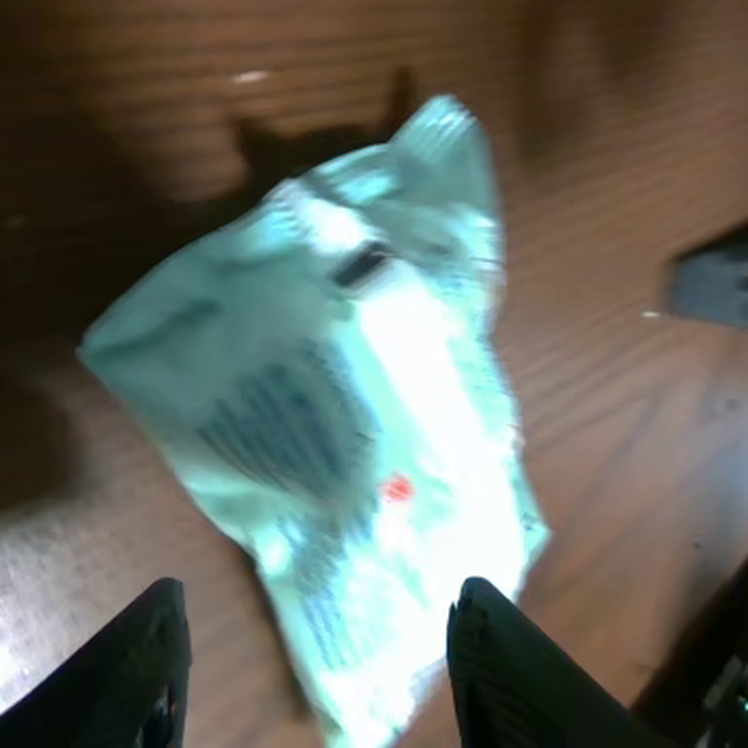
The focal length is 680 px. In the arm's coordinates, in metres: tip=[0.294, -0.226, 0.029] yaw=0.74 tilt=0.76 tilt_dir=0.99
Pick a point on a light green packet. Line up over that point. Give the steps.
Light green packet: at (291, 352)
Going straight down, the gripper lands at: (168, 518)
Error right in the picture ≈ 0.008 m
Error up in the picture ≈ 0.034 m
Picture right, in the arm's axes = (cos(yaw), sin(yaw)) = (cos(0.74), sin(0.74)) = (0.738, 0.674)
Picture up, in the arm's axes = (-sin(yaw), cos(yaw)) = (-0.674, 0.738)
Move = error right * picture right + error up * picture up = 0.008 * (0.738, 0.674) + 0.034 * (-0.674, 0.738) = (-0.017, 0.030) m
Target = tip + move = (0.294, -0.226) + (-0.017, 0.030) = (0.277, -0.196) m
Distance to move = sqrt((-0.017)^2 + 0.030^2) = 0.034 m
Lined up already (within 0.02 m)? 0.034 >= 0.02, so no
